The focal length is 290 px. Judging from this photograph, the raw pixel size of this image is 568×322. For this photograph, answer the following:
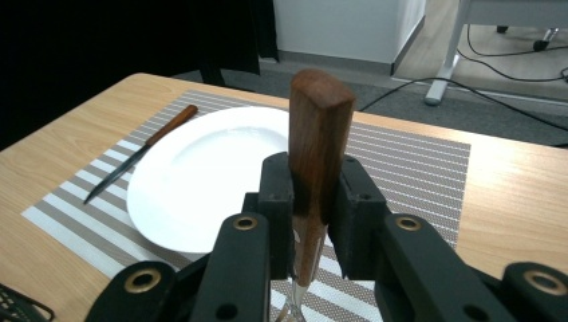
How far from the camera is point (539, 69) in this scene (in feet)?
4.978

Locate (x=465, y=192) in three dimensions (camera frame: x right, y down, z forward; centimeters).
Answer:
(17.9, 3.1, 28.5)

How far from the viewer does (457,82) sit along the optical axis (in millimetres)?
1531

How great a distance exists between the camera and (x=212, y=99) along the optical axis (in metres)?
0.490

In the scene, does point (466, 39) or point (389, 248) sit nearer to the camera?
point (389, 248)

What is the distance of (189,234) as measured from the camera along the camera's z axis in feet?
0.853

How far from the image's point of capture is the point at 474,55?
170.7 cm

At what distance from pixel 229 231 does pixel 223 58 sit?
163.5 cm

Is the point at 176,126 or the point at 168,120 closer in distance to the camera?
the point at 176,126

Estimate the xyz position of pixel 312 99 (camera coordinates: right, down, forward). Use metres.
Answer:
(0.007, -0.015, 0.071)

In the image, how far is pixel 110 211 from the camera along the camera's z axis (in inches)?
13.19

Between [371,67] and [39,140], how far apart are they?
1.583 metres

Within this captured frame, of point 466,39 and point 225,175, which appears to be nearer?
point 225,175

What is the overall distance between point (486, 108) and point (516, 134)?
0.203 m

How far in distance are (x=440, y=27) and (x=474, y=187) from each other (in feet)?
7.141

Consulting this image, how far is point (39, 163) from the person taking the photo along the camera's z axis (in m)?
0.427

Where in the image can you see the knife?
(137, 153)

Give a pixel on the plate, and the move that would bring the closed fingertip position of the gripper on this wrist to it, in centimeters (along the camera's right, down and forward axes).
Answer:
(202, 176), offset (-10.4, 1.2, 23.2)

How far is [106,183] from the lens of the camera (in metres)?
0.369
